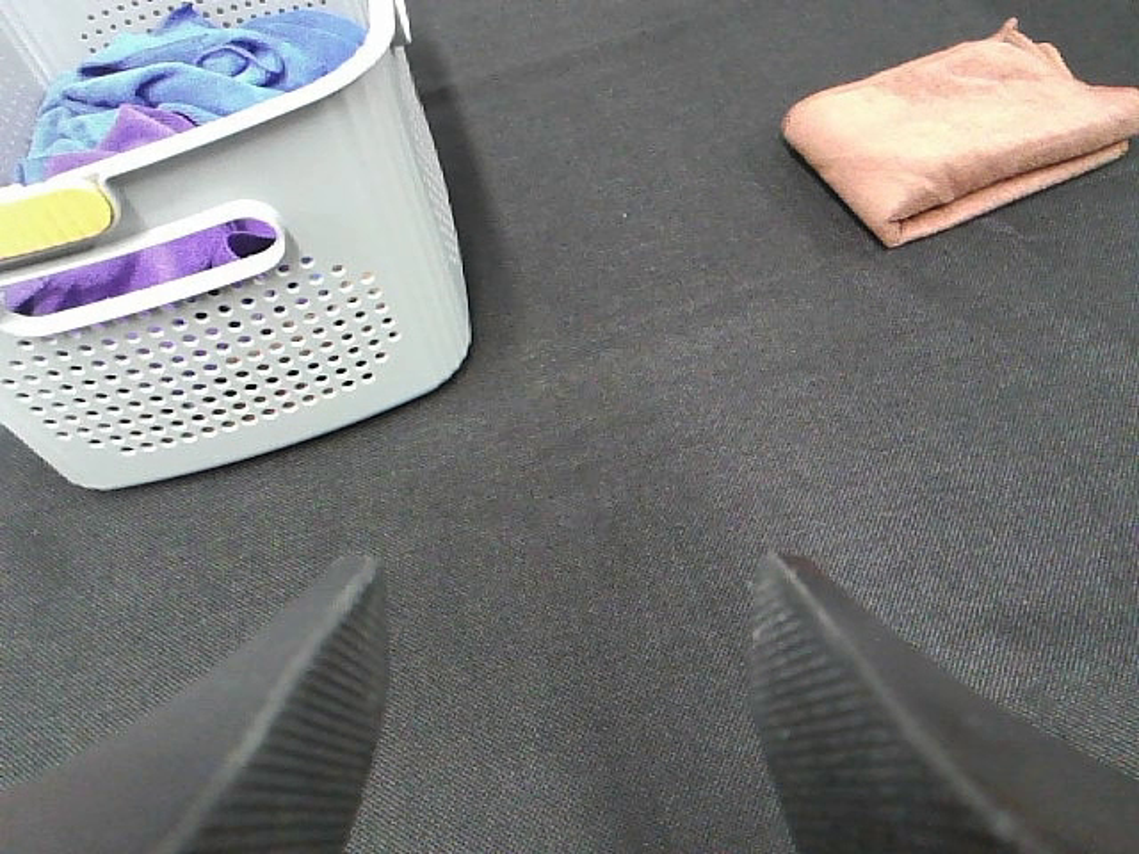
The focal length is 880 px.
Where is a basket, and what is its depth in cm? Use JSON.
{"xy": [267, 337], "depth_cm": 40.1}
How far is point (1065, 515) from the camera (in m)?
0.380
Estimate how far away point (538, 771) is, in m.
0.345
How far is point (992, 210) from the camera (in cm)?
50.3
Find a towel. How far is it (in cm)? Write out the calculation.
Location: (961, 128)
Edges: (825, 182), (1086, 83)
Size in pixels = √((1086 − 825)² + (182 − 83)²) = 279 px
Real size ≈ 16.7 cm
Depth = focal length × real size ÷ size in pixels = 880 × 16.7 ÷ 279 = 52.7 cm
